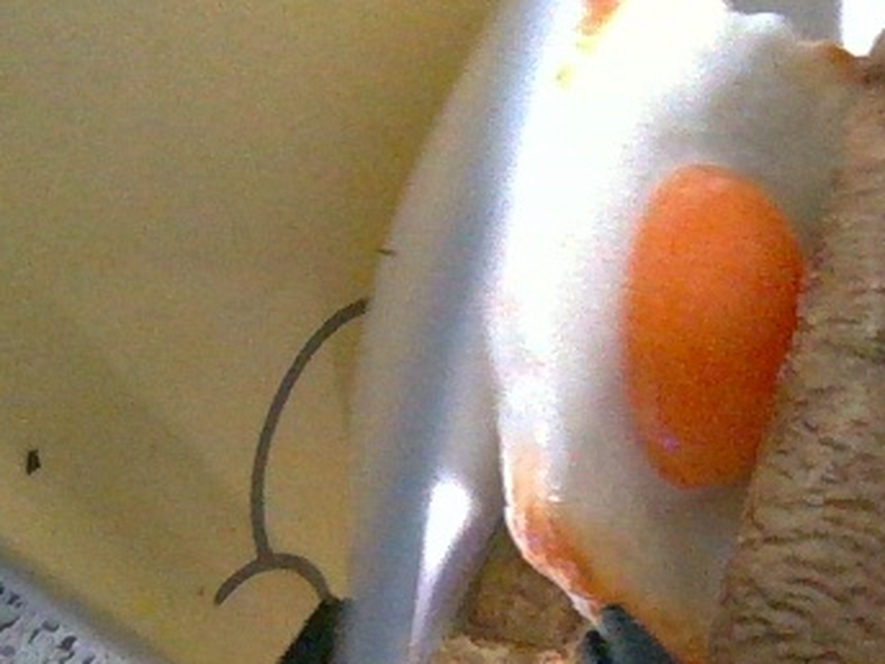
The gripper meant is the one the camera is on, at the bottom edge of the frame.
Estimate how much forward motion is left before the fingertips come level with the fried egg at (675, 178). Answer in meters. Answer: About 0.04 m along the axis.
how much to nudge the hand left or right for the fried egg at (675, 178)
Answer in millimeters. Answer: 26 mm right, roughly.
